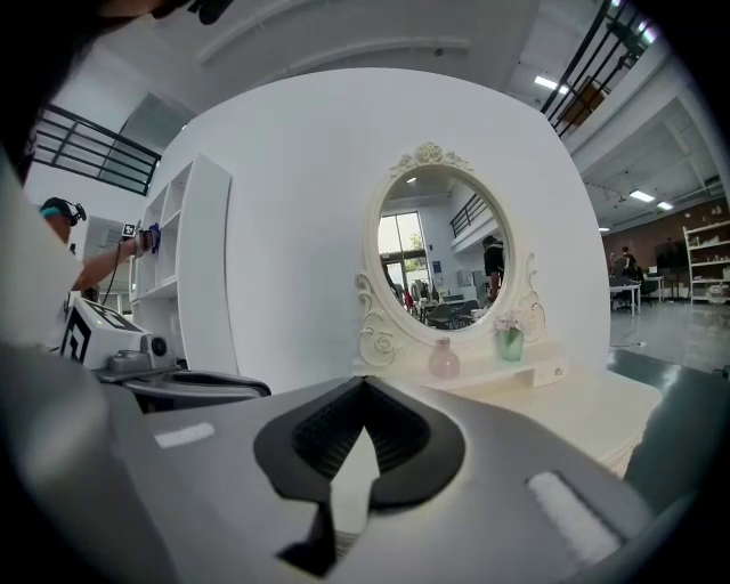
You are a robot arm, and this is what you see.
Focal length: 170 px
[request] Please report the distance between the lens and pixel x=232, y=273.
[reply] 70.5 cm.
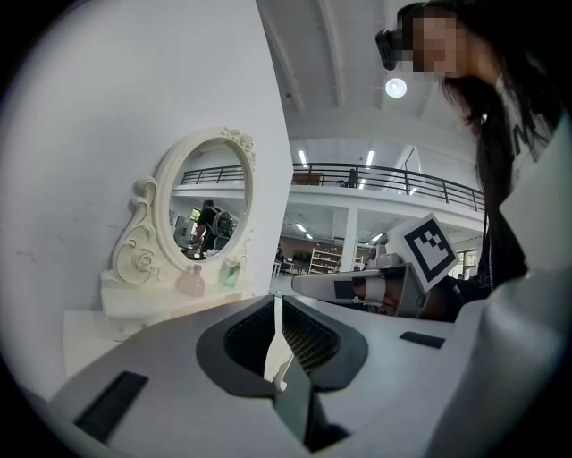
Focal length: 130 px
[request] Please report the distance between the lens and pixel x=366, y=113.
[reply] 307.9 cm.
